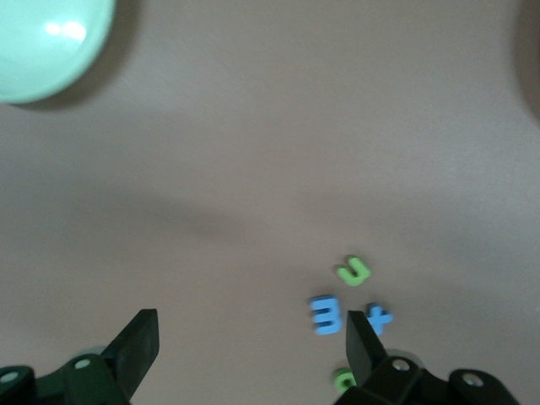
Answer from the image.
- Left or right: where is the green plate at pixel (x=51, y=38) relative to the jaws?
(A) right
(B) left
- B
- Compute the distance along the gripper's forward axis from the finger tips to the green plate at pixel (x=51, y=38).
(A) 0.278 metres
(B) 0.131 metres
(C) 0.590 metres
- B
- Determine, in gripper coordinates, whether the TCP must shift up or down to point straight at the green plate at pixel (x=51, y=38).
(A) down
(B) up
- B
